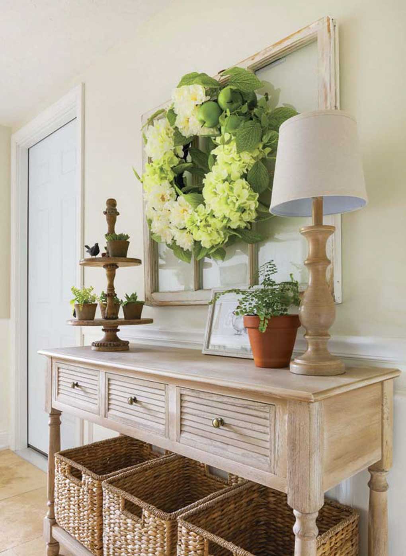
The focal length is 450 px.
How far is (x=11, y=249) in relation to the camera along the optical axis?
11.6 feet

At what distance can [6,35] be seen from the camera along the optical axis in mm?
2350

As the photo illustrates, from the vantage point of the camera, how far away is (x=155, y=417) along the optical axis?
1416mm

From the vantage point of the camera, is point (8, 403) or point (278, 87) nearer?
point (278, 87)

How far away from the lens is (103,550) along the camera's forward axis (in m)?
1.68

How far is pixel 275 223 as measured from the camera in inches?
63.0

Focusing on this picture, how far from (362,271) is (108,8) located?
68.2 inches

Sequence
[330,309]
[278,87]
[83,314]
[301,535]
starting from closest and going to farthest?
[301,535], [330,309], [278,87], [83,314]

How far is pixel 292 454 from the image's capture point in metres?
1.02

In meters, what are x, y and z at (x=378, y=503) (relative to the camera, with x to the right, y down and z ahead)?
(0.48, 0.61, 1.23)

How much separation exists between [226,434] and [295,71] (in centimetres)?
120

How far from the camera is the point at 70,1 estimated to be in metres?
2.08

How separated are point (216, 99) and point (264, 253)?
0.60 m

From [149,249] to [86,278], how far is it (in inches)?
28.9

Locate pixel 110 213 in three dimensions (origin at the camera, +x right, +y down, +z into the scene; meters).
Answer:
(-0.39, -0.28, 1.95)

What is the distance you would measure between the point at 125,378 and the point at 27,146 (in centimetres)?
260

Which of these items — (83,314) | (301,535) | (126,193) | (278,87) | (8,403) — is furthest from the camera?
(8,403)

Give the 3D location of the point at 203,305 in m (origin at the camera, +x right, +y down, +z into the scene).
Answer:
(0.00, 0.11, 1.86)

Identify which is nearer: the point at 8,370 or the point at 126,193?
the point at 126,193

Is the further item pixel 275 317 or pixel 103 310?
pixel 103 310

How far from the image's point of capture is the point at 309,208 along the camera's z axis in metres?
1.38

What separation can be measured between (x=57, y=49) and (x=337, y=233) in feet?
6.47

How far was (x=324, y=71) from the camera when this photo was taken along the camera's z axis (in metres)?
1.43
